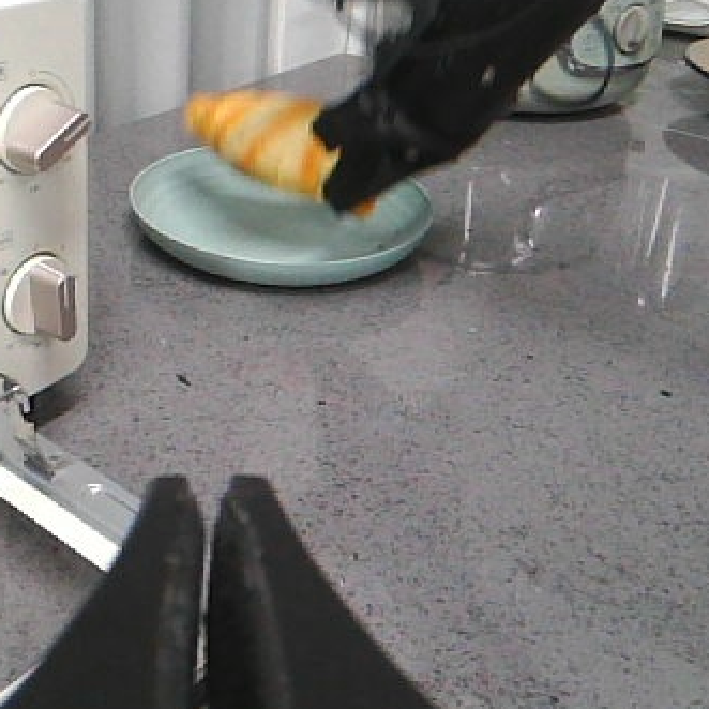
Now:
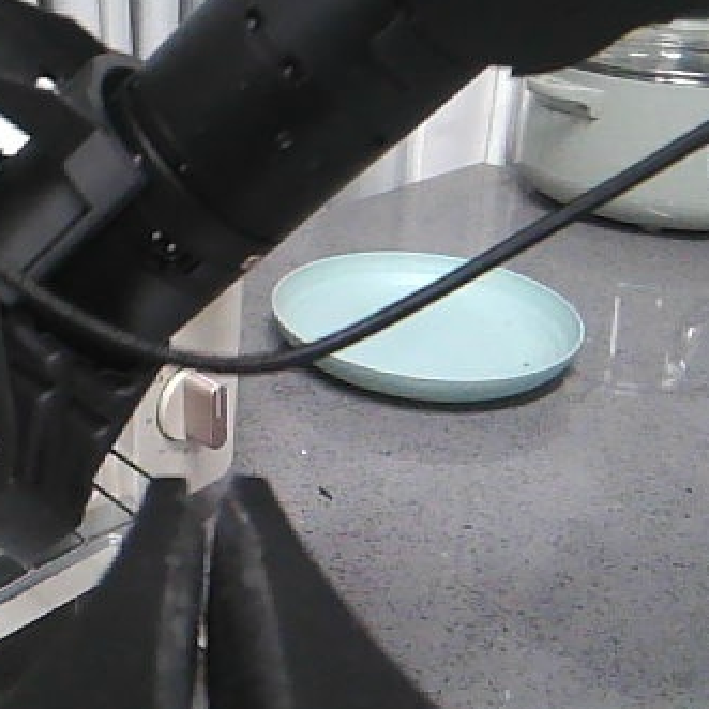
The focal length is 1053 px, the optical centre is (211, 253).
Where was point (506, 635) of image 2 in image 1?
[355, 501]
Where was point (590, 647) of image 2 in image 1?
[433, 508]
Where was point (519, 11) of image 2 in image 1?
moved
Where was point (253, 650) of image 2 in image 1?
on the gripper
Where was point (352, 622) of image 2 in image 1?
on the gripper
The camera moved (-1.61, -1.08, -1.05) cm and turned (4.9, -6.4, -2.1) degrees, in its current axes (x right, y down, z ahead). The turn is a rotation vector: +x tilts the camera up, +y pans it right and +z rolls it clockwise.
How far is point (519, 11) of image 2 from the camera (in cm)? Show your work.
In image 1: it moved, so can't triangulate
Depth by eye ≈ 21.0 cm
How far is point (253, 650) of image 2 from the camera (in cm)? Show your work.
In image 1: it moves with the camera, so can't triangulate
Depth by eye ≈ 7.9 cm
